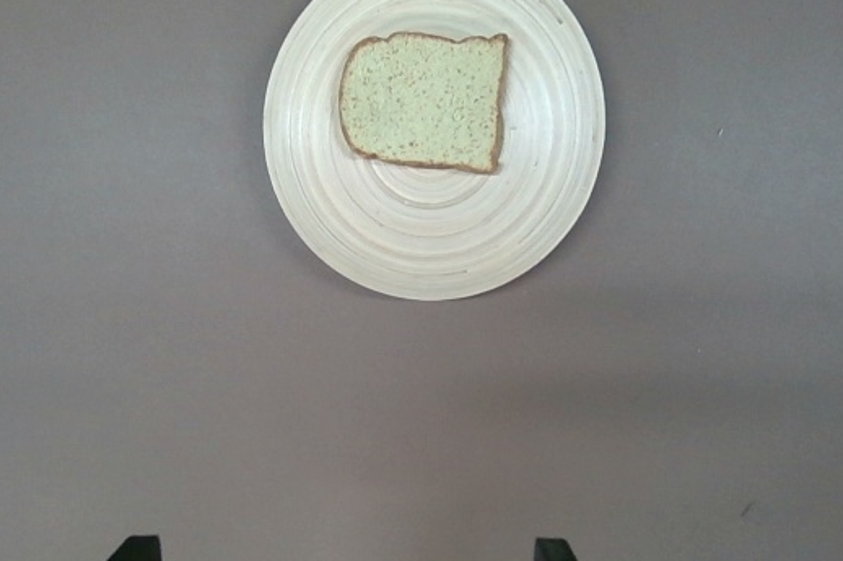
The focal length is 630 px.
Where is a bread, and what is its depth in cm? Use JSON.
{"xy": [420, 95], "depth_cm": 55.8}
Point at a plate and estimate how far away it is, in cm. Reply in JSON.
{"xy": [420, 233], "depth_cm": 59.9}
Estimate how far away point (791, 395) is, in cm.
62.0
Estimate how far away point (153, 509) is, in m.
0.682
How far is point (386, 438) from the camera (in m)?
0.652
